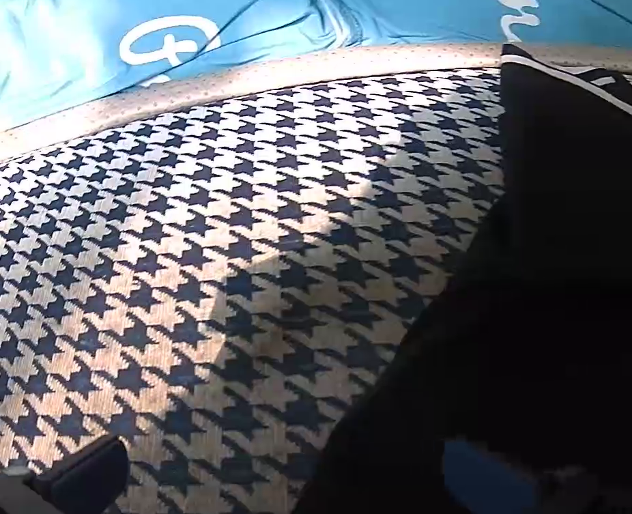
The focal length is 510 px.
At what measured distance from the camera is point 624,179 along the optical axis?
9.33 inches

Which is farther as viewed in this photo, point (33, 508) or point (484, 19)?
point (484, 19)

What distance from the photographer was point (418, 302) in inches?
8.51

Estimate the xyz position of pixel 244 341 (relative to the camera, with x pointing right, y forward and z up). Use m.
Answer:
(-0.030, 0.210, -0.035)

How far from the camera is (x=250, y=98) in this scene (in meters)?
0.350

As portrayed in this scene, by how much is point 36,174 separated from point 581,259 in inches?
13.59

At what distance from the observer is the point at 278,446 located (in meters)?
0.176

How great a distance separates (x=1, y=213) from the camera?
0.988 feet

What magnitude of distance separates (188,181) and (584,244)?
0.215 metres

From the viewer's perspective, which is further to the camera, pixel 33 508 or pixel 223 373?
pixel 223 373

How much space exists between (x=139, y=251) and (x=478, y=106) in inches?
9.05

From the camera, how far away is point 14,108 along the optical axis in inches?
14.20

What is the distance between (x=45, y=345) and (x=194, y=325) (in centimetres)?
7.9

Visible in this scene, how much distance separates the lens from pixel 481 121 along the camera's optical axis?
0.995 feet

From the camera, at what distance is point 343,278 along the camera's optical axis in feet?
0.746

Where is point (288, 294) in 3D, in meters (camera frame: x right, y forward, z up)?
(-0.012, 0.224, -0.016)

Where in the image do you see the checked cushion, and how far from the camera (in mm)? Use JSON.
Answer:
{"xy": [76, 295], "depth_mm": 240}

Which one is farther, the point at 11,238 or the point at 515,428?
the point at 11,238
